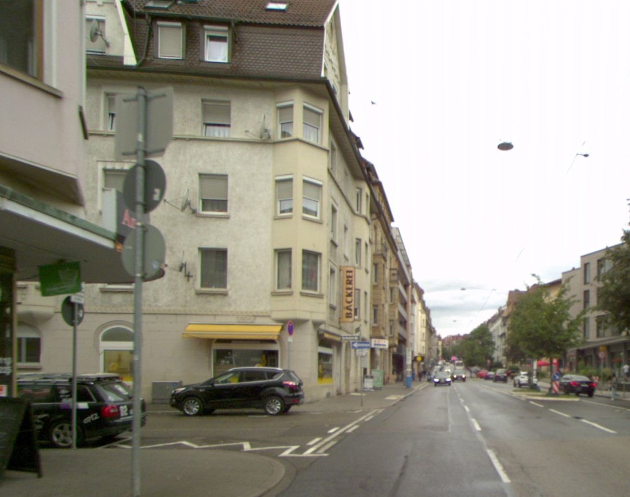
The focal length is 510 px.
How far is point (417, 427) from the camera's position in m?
13.1

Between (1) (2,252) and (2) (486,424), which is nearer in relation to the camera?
(1) (2,252)

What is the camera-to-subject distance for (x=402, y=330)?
6258 cm

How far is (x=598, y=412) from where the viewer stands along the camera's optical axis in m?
17.0

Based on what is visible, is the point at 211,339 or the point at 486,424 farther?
the point at 211,339

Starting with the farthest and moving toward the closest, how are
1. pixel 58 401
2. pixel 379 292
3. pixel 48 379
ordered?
pixel 379 292, pixel 48 379, pixel 58 401

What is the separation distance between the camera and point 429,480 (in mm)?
7101

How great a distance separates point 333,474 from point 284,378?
10.5 metres

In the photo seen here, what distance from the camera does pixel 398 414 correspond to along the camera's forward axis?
17.5 m

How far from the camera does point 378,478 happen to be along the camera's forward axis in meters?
7.52

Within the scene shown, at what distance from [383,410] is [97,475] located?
13.5m

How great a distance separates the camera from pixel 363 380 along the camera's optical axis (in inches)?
1354

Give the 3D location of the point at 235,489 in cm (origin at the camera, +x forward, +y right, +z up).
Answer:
(727, -115, -339)

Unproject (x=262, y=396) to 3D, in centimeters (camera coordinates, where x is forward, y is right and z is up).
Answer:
(1817, -175, -508)

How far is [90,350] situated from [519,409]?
17.9 meters

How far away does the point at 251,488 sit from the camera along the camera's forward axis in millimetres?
7375

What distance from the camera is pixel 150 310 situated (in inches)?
941

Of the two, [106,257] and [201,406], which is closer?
[106,257]

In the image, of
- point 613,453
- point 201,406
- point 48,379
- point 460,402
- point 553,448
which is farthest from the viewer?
point 460,402

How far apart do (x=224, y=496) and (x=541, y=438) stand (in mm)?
7575

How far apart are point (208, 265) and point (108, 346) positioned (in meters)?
5.22

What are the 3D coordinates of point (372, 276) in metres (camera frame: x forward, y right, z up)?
(39.44, 4.45, -2.00)

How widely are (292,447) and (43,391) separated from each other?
17.3ft
